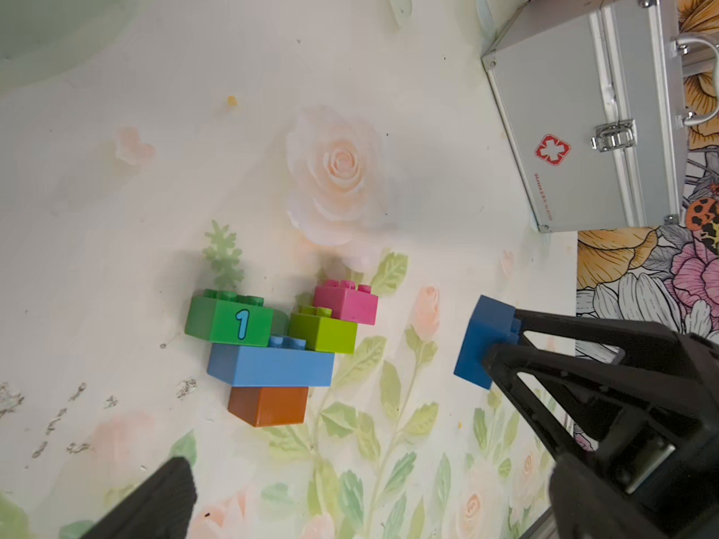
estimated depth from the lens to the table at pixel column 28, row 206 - 162 mm.
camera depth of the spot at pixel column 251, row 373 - 196 mm.
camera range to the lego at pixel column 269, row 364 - 202 mm.
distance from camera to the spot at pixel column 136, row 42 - 189 mm.
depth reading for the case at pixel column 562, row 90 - 399 mm.
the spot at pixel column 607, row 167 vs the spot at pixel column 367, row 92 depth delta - 128 mm.
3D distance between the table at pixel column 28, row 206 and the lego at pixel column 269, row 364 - 122 mm.
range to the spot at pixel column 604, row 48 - 353 mm.
